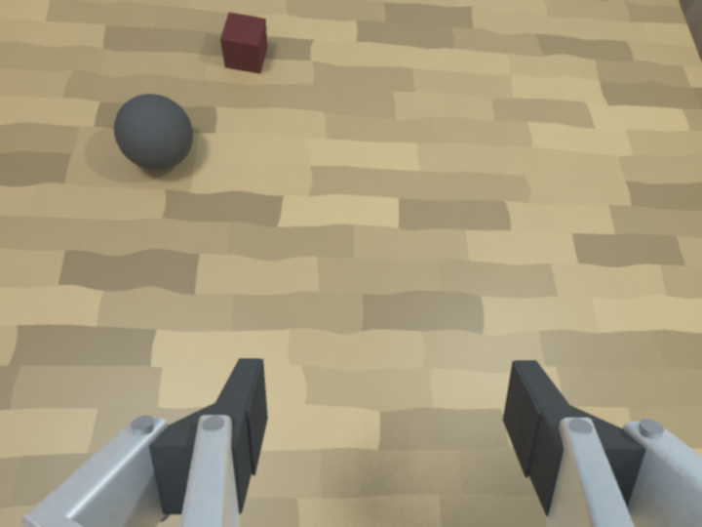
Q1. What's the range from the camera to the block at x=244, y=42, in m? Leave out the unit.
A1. 0.427

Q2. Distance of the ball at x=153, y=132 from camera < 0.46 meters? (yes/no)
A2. yes

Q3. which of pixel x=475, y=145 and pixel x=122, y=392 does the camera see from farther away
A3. pixel x=475, y=145

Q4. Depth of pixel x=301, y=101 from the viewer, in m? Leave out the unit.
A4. 0.450

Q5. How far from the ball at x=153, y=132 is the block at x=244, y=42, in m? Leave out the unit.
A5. 0.124

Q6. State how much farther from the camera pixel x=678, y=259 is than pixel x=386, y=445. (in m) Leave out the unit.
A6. 0.083

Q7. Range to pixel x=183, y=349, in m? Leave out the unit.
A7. 0.355

